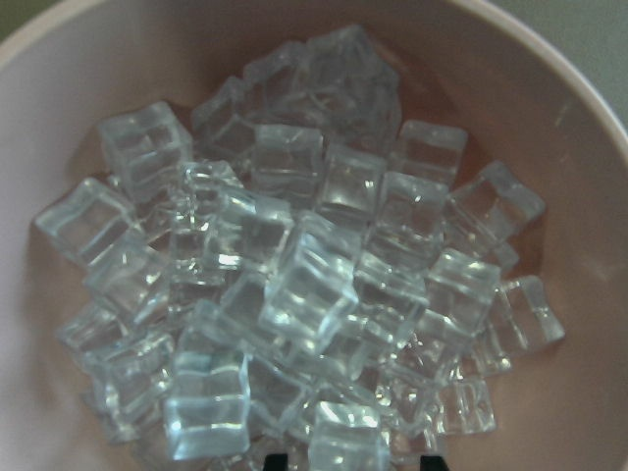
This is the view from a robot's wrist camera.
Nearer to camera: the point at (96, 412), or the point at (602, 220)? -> point at (602, 220)
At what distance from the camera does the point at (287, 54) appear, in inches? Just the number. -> 5.2
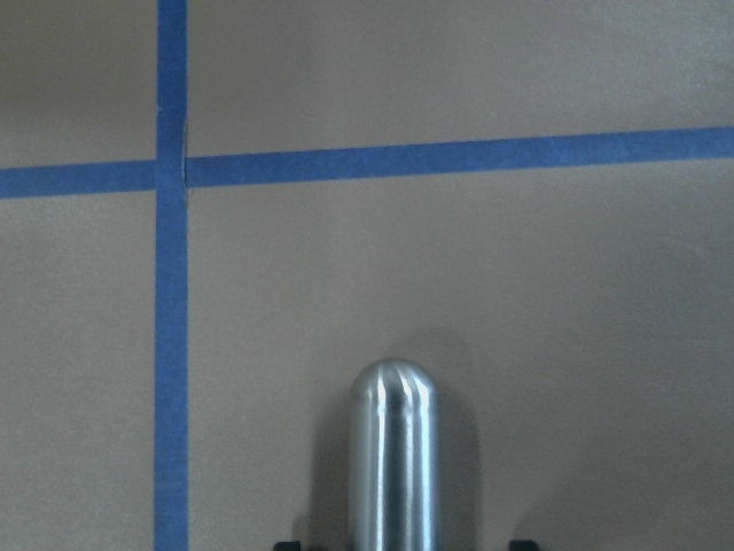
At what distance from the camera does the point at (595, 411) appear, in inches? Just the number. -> 6.0
